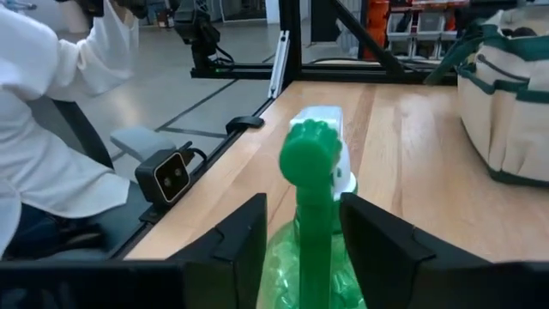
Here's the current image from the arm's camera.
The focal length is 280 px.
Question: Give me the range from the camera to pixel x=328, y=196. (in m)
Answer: 0.080 meters

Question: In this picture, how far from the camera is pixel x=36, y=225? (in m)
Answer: 0.515 meters

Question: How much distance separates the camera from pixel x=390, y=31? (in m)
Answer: 2.087 meters

